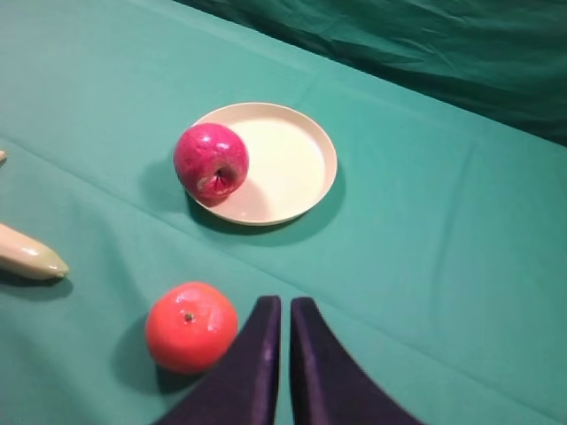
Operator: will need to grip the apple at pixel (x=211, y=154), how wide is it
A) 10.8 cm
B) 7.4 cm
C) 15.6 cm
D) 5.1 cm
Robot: B) 7.4 cm
